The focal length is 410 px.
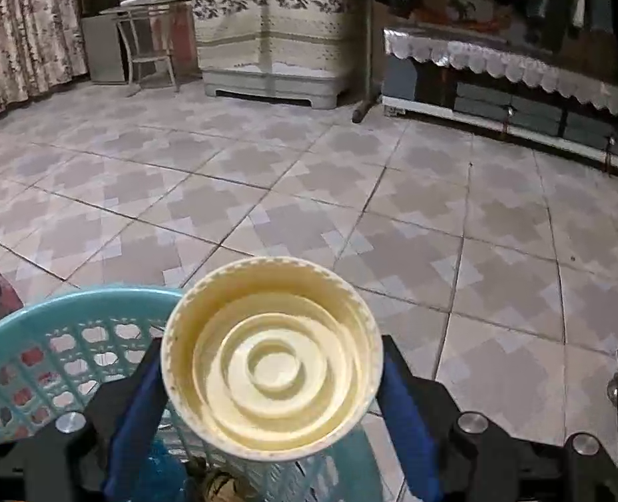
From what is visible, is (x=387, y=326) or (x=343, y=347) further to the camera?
(x=387, y=326)

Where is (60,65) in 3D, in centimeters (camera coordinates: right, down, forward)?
(-169.0, -128.2, 224.6)

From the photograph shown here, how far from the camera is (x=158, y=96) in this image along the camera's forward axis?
2.048 metres

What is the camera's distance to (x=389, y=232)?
111.3 centimetres

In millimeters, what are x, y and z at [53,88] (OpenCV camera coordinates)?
(-1833, -1176, 2391)

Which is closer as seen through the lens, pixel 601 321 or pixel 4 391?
pixel 4 391

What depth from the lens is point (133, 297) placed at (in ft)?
0.731

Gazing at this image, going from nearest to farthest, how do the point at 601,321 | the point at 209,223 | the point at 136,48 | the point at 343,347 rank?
the point at 343,347, the point at 601,321, the point at 209,223, the point at 136,48

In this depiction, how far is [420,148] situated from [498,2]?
88.7 cm

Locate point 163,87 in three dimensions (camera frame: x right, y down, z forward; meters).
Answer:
(-0.848, -0.968, 2.185)

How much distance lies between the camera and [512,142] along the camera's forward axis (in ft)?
5.397

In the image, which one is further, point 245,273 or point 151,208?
point 151,208

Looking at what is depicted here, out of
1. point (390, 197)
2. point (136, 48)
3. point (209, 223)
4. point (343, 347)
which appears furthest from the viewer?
point (136, 48)

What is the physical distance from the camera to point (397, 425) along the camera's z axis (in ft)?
0.302

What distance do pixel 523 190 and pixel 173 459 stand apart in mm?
1408

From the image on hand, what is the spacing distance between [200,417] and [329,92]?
6.117 ft

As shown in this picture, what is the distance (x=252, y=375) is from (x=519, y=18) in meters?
2.089

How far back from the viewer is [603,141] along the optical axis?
1.437 metres

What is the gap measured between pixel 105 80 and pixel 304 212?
82.31 inches

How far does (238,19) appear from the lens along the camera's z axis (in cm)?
166.8

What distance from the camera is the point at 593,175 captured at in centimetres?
146.1

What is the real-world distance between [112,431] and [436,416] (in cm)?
6.9

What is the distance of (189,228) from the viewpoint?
111.3cm
